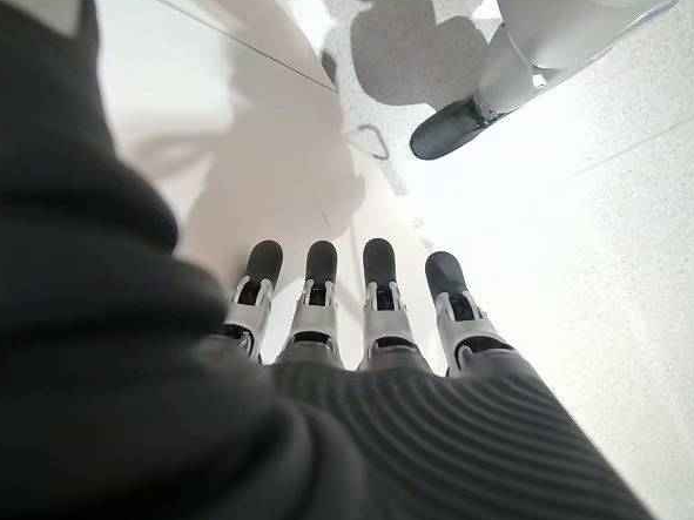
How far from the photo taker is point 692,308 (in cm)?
58.0

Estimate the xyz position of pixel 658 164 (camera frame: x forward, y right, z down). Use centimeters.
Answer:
(53.2, 44.6, -13.7)

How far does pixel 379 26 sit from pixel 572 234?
44.2 cm

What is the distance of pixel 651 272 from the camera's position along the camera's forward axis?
57.8 cm

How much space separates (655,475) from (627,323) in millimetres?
321

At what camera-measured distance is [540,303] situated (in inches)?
24.45

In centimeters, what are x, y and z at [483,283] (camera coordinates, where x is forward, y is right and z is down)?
(62.5, 23.4, 4.0)

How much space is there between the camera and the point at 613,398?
2.133 feet

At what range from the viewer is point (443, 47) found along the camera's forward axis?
535 millimetres

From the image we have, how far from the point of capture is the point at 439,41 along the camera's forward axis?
0.53 metres

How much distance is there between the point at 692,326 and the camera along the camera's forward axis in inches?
23.16

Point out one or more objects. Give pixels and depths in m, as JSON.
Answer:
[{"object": "pale floor", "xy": [608, 208], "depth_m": 0.561}]

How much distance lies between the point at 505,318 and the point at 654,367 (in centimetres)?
25.0

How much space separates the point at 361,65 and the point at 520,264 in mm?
418

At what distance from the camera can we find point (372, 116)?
0.58 m
